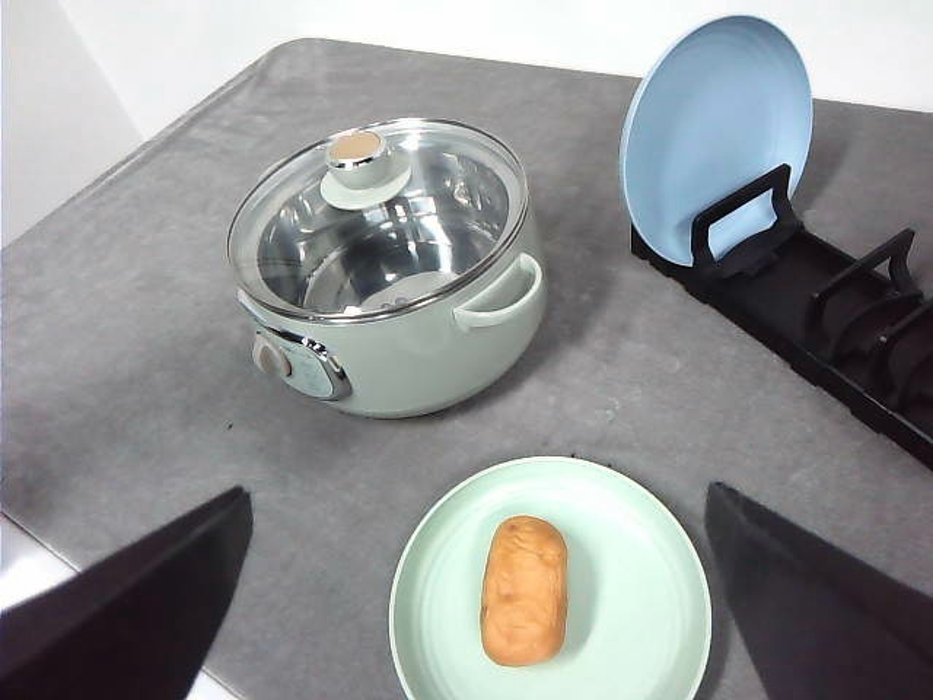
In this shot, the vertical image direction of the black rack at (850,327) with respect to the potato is up.
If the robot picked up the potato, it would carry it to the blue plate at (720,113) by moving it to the right in the frame.
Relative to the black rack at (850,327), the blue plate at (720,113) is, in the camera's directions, 8.2cm left, 18.2cm up and 4.9cm forward.
